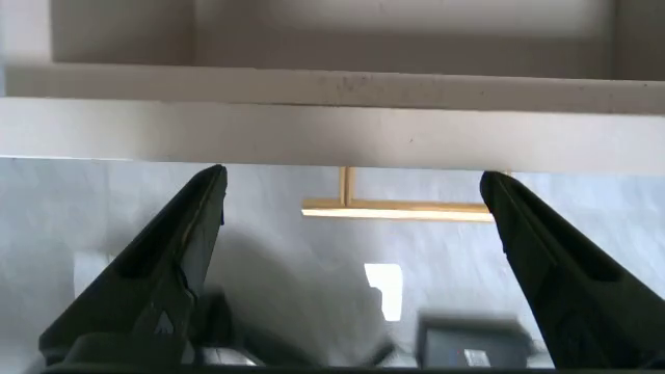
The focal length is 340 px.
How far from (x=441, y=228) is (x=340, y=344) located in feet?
1.01

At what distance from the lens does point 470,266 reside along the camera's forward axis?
647mm

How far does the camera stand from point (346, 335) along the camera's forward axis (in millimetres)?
681

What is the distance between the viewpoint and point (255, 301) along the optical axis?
26.63 inches

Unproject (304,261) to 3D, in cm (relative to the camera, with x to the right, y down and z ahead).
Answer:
(-4.9, 14.3, 65.7)

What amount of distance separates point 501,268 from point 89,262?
2.739ft

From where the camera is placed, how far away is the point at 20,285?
0.71m

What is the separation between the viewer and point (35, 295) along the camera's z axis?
71.5 centimetres

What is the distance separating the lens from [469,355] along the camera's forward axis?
0.65 m

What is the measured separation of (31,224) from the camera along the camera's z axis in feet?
2.31

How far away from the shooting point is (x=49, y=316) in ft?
2.35

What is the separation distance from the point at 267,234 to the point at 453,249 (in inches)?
13.98

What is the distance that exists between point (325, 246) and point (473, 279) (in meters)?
0.29

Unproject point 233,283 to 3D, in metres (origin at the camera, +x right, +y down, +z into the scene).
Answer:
(-0.192, 0.190, 0.671)

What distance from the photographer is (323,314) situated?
0.67 metres

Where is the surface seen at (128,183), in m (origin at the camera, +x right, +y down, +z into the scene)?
(-0.418, -0.008, 0.700)

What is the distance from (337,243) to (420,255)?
0.16 m

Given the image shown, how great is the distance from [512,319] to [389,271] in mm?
263
